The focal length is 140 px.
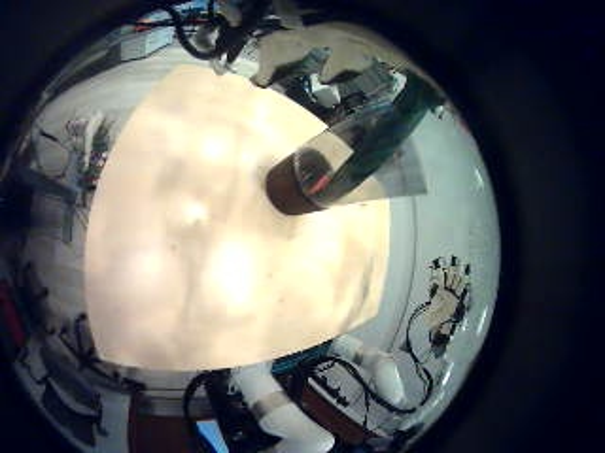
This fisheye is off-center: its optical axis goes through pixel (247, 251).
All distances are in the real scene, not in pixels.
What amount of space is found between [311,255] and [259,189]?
0.194 meters

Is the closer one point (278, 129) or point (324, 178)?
point (324, 178)

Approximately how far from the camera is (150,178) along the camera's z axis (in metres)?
0.182

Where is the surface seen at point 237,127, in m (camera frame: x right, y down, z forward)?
(-0.019, -0.253, 0.229)

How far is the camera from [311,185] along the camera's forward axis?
0.174 metres

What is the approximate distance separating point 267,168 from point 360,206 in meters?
0.408

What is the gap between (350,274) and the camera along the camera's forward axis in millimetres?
412

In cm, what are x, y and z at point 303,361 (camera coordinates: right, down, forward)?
(21.8, 42.7, 43.2)

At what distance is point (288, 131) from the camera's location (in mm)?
277

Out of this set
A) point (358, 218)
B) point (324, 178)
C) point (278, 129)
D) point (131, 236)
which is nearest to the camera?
point (324, 178)

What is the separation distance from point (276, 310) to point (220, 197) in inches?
10.19

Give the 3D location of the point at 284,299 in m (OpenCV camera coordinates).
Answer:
(0.084, 0.108, 0.300)

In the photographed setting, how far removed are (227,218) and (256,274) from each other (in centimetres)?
11.8

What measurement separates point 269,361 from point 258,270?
307 millimetres

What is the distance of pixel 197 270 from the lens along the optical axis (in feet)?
0.736

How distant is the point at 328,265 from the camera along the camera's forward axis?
35.3 centimetres

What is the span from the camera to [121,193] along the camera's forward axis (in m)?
0.165

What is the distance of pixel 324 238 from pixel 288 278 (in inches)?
5.87

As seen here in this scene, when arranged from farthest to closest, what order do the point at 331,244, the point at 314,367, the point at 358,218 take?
the point at 314,367 → the point at 358,218 → the point at 331,244

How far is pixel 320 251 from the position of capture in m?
0.336

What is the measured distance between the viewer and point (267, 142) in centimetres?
25.7

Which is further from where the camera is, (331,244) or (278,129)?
(331,244)

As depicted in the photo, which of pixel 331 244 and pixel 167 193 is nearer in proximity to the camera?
pixel 167 193
